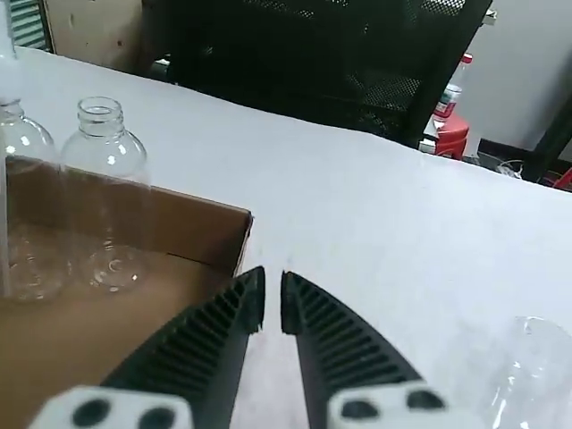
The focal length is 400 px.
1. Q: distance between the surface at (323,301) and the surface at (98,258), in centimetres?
17.2 cm
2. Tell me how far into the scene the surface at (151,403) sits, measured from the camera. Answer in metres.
0.073 m
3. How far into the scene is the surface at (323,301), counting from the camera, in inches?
4.5 in
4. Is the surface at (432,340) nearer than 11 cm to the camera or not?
No
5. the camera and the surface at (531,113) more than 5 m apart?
No
